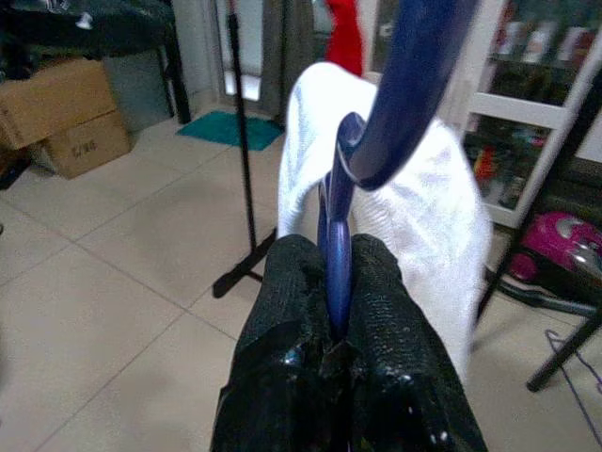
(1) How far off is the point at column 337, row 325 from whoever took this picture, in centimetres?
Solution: The point at column 337, row 325 has a depth from the camera of 7.2 cm.
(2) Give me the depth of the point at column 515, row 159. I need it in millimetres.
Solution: The z-distance from the camera to the point at column 515, row 159 is 1182 mm.
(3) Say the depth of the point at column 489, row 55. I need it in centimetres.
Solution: The distance between the lens and the point at column 489, row 55 is 105.3 cm.
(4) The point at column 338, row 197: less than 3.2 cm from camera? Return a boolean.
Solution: false
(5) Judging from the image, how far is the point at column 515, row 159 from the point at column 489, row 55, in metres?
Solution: The vector from the point at column 515, row 159 to the point at column 489, row 55 has a length of 0.334 m.
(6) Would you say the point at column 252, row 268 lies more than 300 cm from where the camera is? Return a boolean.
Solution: false
